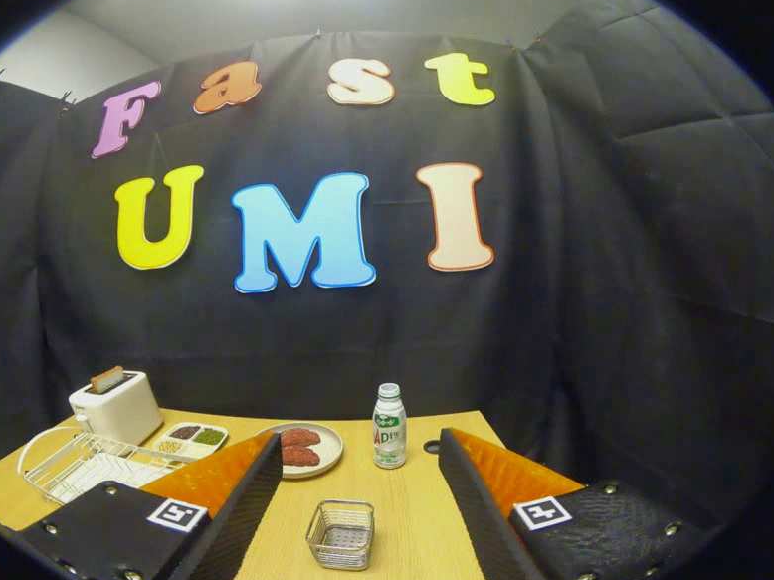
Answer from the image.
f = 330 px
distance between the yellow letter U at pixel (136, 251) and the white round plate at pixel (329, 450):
78.0 cm.
